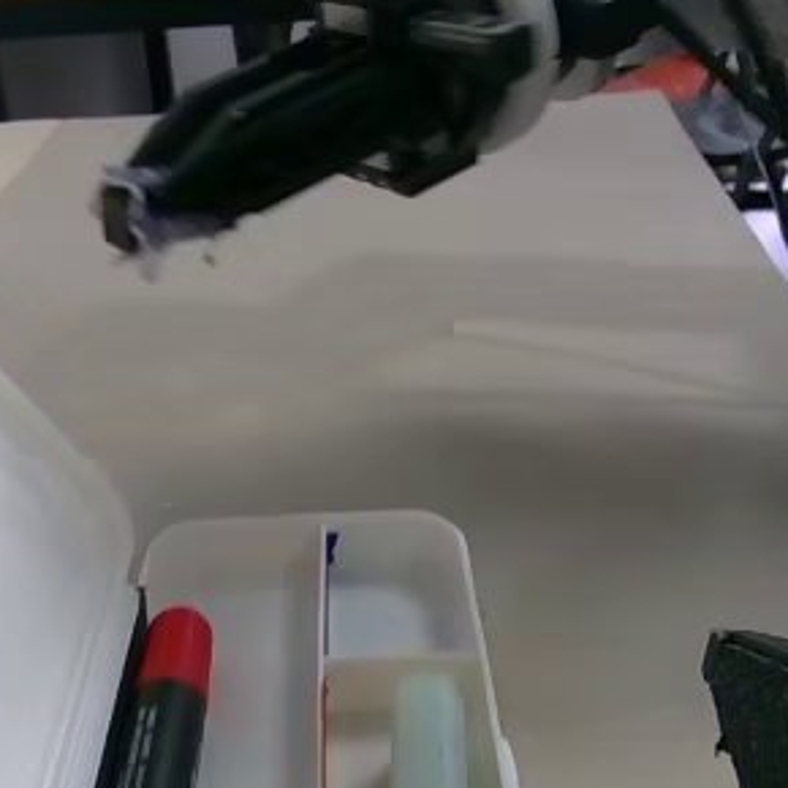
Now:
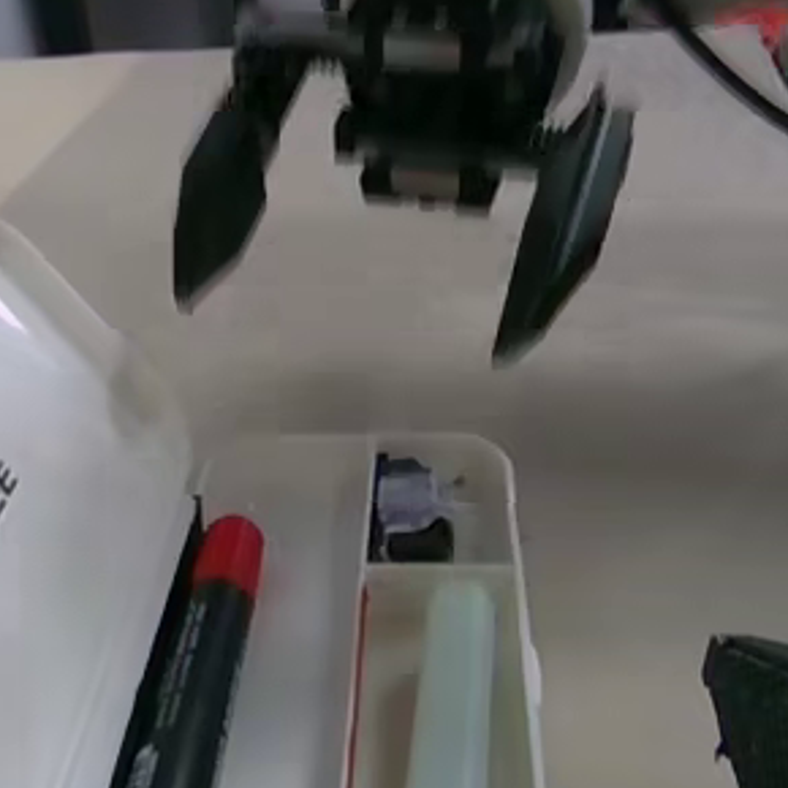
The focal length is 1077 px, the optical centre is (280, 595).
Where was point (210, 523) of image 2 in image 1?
[155, 616]
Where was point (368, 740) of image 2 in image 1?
out of view
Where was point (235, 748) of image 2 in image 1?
out of view
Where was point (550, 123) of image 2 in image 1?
moved
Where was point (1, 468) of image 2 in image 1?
out of view
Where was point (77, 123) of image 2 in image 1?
out of view
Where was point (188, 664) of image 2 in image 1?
[142, 778]
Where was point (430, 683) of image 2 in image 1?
out of view
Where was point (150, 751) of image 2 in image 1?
out of view
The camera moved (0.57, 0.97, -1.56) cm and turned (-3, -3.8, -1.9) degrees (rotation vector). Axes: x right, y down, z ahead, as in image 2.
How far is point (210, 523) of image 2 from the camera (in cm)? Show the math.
Match in image 1: (155, 616)
Lens distortion: small
Without the rotation = (155, 616) rotated by (3, 3.8, 1.9) degrees = (227, 557)
Parallax in y = 557 - 523 = 34 px
Pixels from centre = 557 - 595 = -38 px
Depth = (focal length * move down - pixels from centre * move ahead) / parallax = (1077 * 0.97 - (-38) * (-1.56)) / 34 = (1044.69 - 59.28) / 34 = 985.41 / 34 = 29.0 cm
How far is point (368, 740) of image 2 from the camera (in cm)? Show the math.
Match in image 1: out of view, so can't triangulate
Estimated depth: about 23.7 cm
